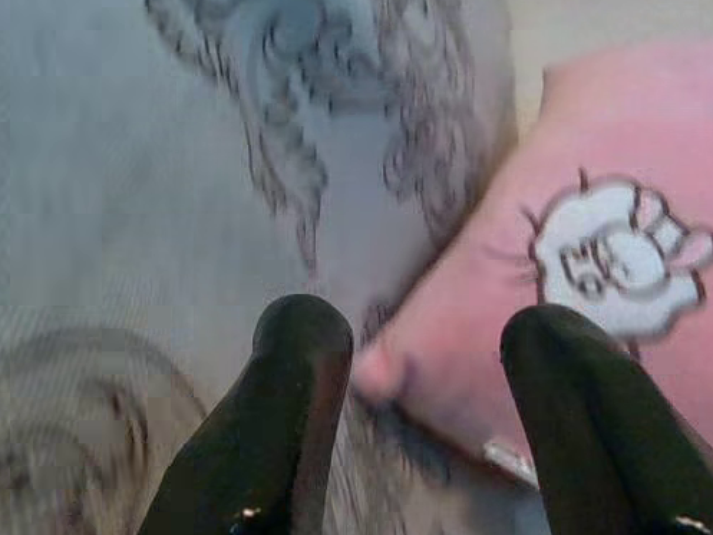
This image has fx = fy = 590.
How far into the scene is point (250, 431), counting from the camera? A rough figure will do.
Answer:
7 cm
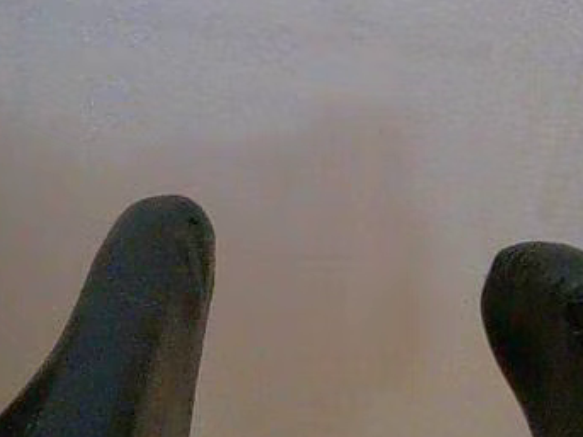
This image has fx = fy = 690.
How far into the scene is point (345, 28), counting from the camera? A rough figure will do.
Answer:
29 cm
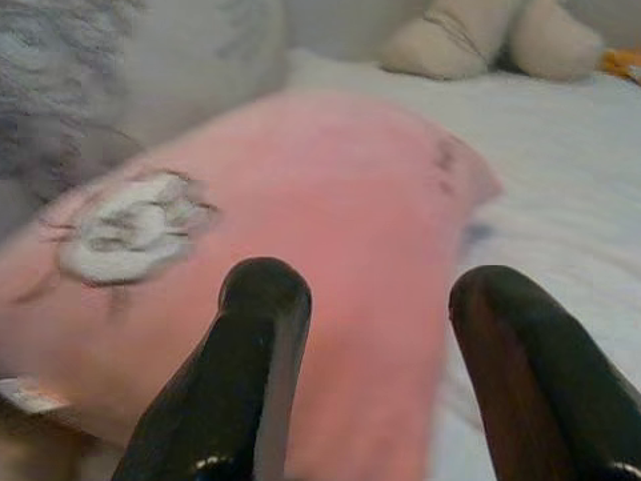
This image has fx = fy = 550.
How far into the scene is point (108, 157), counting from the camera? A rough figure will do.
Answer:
40 cm
